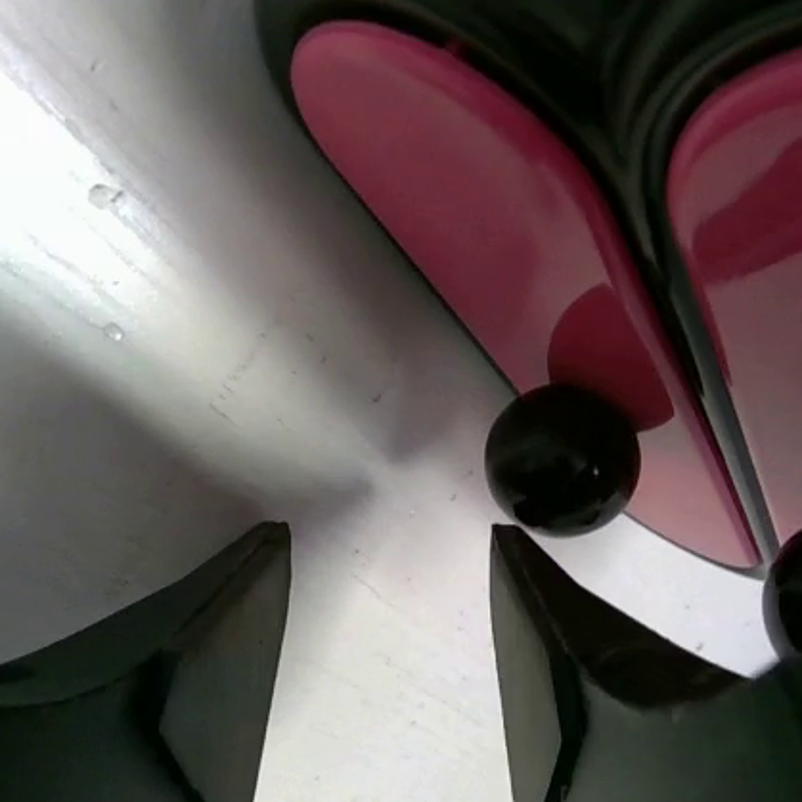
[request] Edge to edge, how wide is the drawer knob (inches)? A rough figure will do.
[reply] 1 in
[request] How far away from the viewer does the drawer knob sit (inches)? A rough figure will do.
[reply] 5 in
